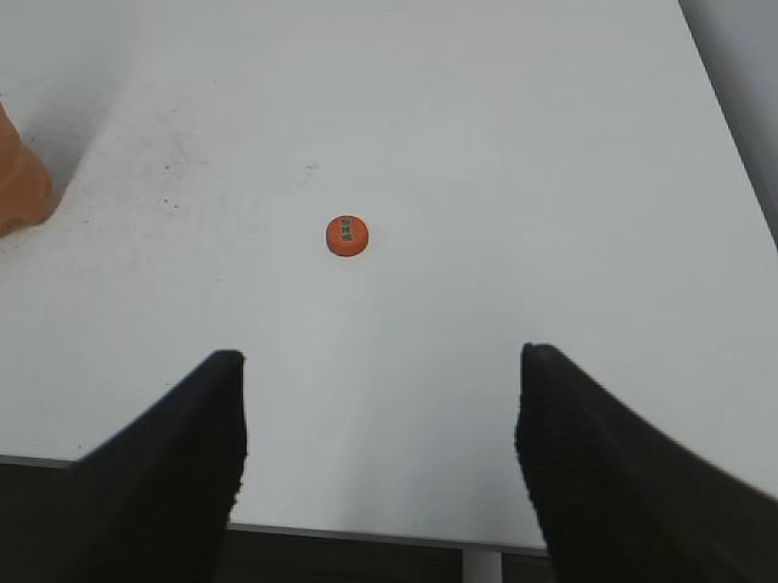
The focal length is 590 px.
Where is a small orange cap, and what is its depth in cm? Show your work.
Location: (347, 231)
Opposite edges: (326, 236), (367, 236)
Span in the image = 367 - 326 = 41 px
True span: about 2.8 cm
Depth = focal length * true span / span in the image = 590 * 2.8 / 41 = 40.3 cm
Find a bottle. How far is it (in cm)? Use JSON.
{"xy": [26, 181], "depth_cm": 39.9}
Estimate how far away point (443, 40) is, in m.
0.562
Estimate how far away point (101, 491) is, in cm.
7.3
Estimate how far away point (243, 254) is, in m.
0.408
